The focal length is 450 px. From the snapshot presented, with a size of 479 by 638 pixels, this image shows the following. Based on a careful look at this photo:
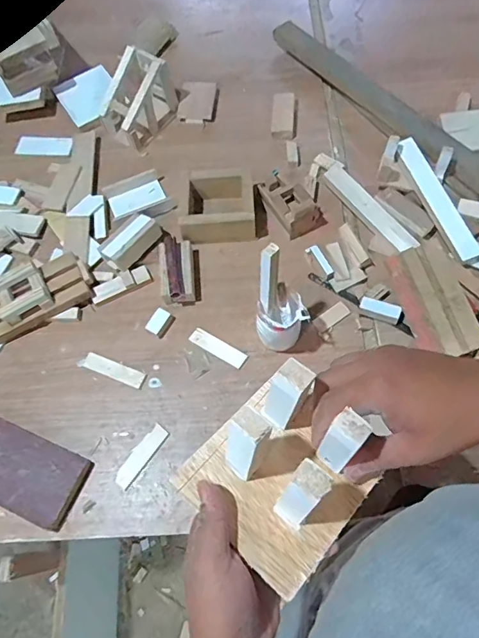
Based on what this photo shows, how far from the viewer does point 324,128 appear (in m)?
0.85

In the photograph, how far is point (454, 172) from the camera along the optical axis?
2.439ft

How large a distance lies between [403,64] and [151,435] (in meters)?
0.88

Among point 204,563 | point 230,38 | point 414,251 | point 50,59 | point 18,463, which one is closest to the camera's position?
point 204,563

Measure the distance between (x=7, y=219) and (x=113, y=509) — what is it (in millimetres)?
515

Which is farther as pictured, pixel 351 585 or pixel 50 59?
pixel 50 59

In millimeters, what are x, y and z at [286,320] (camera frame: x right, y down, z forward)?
(64, 2, 610)

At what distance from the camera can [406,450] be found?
0.30 metres

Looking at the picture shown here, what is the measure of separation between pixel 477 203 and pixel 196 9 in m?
0.77

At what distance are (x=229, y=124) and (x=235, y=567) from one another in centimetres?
77.4

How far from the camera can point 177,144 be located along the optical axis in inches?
33.35

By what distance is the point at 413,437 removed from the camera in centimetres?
30.0

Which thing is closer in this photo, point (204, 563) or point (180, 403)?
point (204, 563)

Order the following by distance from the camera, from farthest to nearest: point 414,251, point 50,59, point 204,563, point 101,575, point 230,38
point 101,575 > point 230,38 > point 50,59 > point 414,251 > point 204,563

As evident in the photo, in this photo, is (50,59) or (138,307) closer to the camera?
(138,307)

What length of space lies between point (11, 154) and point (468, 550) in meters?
0.94

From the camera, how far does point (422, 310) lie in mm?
645

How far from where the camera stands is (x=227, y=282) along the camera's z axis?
0.72m

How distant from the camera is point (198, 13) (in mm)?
1021

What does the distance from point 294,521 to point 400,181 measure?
605mm

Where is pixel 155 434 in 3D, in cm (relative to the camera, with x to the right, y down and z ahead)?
(-11.6, 16.0, 62.4)

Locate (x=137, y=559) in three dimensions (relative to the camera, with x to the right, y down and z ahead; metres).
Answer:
(-0.278, 0.654, 1.218)

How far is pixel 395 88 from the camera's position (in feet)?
2.95
